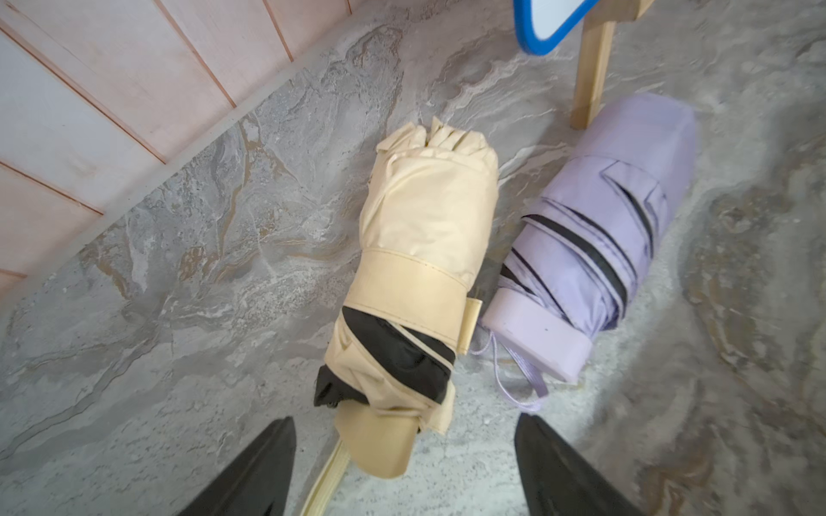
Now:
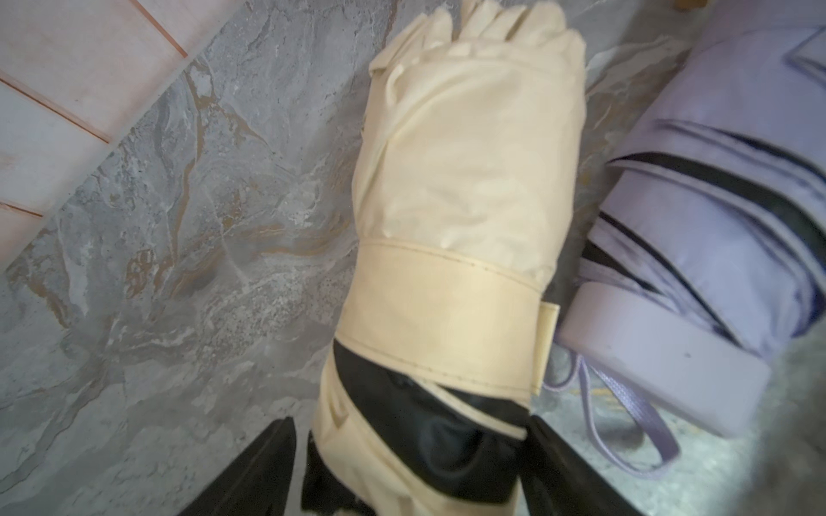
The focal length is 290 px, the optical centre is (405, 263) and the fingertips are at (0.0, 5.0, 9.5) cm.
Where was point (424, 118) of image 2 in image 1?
[406, 185]
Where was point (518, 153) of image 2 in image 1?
[454, 209]
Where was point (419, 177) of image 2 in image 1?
[400, 216]
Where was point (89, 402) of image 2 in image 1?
[142, 355]
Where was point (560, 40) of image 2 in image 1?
[481, 152]
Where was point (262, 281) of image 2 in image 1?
[286, 276]
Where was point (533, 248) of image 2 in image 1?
[460, 260]
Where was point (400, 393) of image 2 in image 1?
[382, 329]
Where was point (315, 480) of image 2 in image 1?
[325, 386]
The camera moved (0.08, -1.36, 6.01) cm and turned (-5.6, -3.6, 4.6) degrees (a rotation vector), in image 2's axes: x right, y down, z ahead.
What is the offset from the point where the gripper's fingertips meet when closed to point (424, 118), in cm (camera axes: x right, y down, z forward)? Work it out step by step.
Same point in image 1: (406, 185)
Lens distortion: small
Without the rotation = (406, 185) rotated by (5.6, 3.6, -4.6) degrees = (417, 153)
Shift in y = 153 - 118 = 35 px
Pixels from centre = 153 - 263 = -110 px
Depth = (focal length * move down - pixels from centre * move ahead) / shift = (290 * (-1.36) - (-110) * 6.01) / 35 = (-394.4 - (-661.1)) / 35 = 266.7 / 35 = 7.6 cm
Right of the camera ~ 0.5 cm
Down from the camera ~ -3.6 cm
Offset = (right, down, depth) - fingertips = (0.5, -3.6, 7.6) - (0.0, 5.0, 9.5) = (0.5, -8.6, -1.9) cm
Would closing now pinch that exact spot? no
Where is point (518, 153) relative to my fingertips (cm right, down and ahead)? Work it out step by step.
Same point in image 1: (454, 209)
Lens distortion: small
Without the rotation = (454, 209) rotated by (5.6, 3.6, -4.6) degrees = (469, 173)
Shift in x = 469 - 518 = -49 px
Pixels from centre = 469 - 405 = 64 px
Depth = (focal length * move right - pixels from centre * move ahead) / shift = (290 * 0.08 - 64 * 6.01) / (-49) = (23.2 - 384.64) / (-49) = -361.44 / (-49) = 7.4 cm
Right of the camera = (x - centre x) * depth / focal length = (518 - 405) * 7.4 / 290 = 2.9 cm
Down from the camera = (y - centre y) * depth / focal length = (153 - 263) * 7.4 / 290 = -2.8 cm
Offset = (right, down, depth) - fingertips = (2.9, -2.8, 7.4) - (0.0, 5.0, 9.5) = (2.9, -7.8, -2.1) cm
Would closing now pinch that exact spot? no
